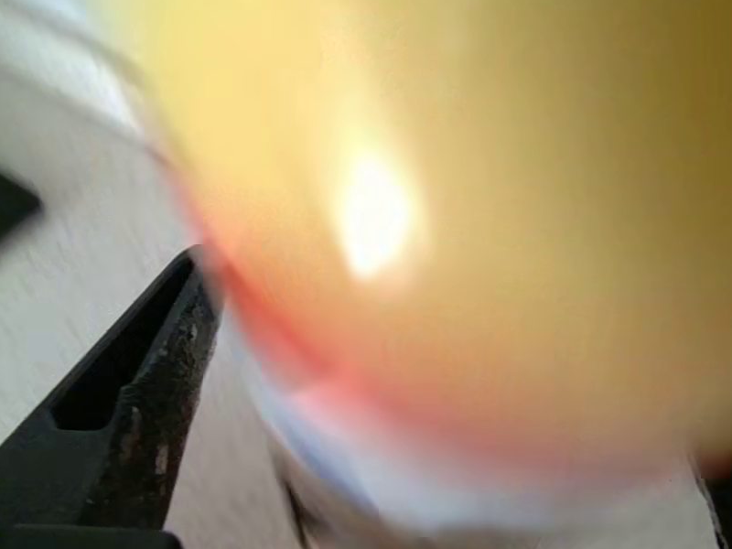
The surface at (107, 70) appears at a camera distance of 31.6 centimetres.
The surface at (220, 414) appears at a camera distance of 22.0 centimetres.
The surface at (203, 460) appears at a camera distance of 21.0 centimetres.
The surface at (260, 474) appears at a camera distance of 20.7 centimetres.
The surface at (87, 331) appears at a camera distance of 23.6 centimetres.
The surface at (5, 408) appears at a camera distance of 21.4 centimetres.
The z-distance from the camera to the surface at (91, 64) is 32.1 centimetres.
